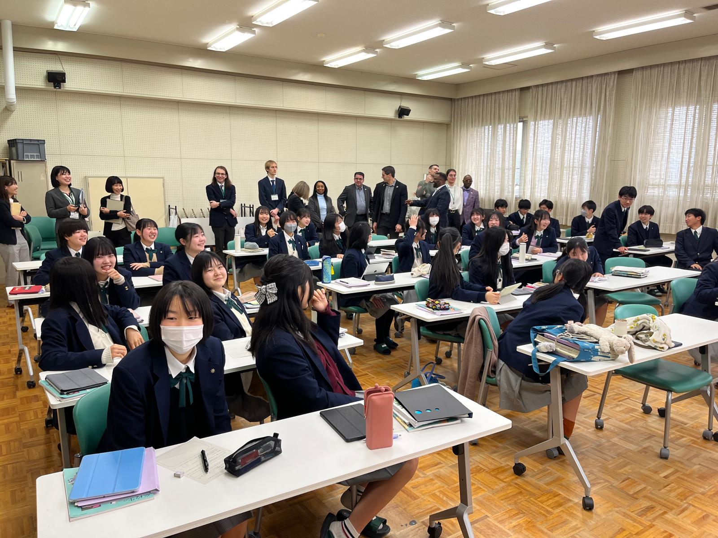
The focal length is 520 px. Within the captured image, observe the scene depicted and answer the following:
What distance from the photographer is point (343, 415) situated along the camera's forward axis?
6.79 ft

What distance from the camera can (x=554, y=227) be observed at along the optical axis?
7914 mm

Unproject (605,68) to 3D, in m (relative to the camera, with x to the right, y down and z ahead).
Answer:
(4.28, -3.49, 9.02)

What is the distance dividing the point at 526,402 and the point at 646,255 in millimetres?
5210

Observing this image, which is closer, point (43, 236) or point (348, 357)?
point (348, 357)

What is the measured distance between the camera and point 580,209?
31.9ft

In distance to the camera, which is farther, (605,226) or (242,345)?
(605,226)

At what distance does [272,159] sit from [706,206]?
294 inches

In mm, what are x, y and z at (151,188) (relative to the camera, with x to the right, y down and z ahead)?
(-3523, -1378, 8820)

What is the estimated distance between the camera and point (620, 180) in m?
9.23

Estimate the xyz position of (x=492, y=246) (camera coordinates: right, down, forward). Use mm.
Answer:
(1124, -187, 4367)

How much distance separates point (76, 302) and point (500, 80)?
10.2 metres

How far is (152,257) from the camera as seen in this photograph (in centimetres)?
514

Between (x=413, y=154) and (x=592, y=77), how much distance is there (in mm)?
3993

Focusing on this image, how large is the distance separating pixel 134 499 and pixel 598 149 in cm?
972

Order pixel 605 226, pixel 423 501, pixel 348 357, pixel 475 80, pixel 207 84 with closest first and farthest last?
1. pixel 423 501
2. pixel 348 357
3. pixel 605 226
4. pixel 207 84
5. pixel 475 80

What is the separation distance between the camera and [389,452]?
1816 millimetres

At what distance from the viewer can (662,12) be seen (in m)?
6.56

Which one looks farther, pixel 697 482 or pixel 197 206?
pixel 197 206

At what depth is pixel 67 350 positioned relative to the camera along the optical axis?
2619 millimetres

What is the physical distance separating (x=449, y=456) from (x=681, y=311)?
2.62 m

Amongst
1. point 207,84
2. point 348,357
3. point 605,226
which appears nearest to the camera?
point 348,357

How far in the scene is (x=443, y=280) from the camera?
13.9 ft
